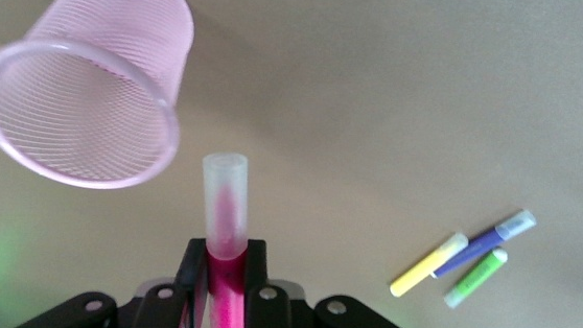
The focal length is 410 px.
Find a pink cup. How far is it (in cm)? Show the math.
Pixel: (82, 96)
Endpoints: (23, 165), (186, 5)
Span in the image = sqrt((186 - 23)^2 + (165 - 5)^2) = 228 px
Real span ≈ 12.8 cm
Depth = focal length * real span / span in the image = 410 * 12.8 / 228 = 23.0 cm
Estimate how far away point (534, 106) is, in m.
0.30
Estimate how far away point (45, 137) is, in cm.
22.2
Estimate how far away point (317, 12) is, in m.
0.25
